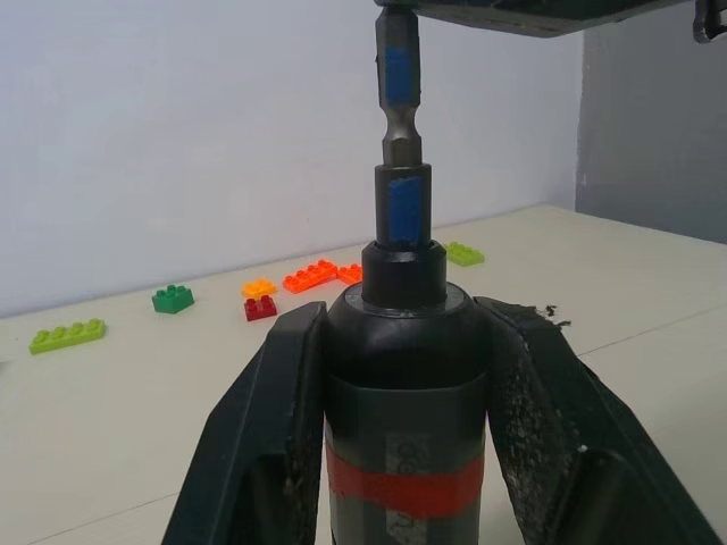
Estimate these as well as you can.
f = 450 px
Checking: how far is the surface at 450,444 from my camera right now? (in inches) No need to be exact.
~3 in.
How far off is the surface at 379,225 from whoever took this picture? (in inches) No need to be exact.
~3 in.
In this picture, how far from the camera is the surface at 92,276? (in inches) No need to be exact.
~22 in.
